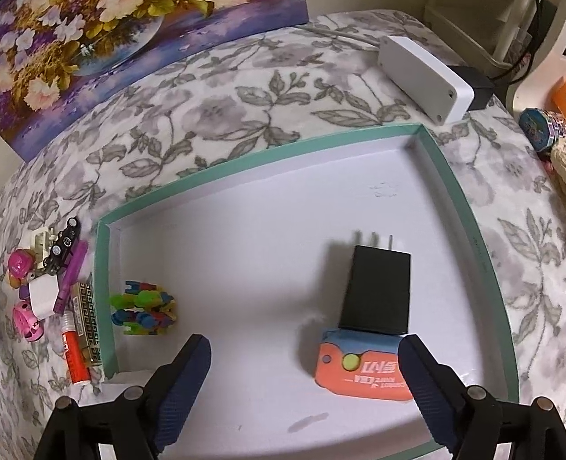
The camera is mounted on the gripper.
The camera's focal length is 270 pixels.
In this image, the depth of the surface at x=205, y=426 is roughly 15.5 cm.
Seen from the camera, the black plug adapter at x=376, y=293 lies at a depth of 14.6 cm.
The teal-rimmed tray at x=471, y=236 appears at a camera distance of 15.8 cm.
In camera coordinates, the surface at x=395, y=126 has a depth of 18.7 cm.
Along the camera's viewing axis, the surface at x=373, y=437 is 13.5 cm out.
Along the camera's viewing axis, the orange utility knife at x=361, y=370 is 13.6 cm out.
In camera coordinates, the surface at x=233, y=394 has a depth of 16.1 cm.
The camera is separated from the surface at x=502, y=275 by 16.1 cm.
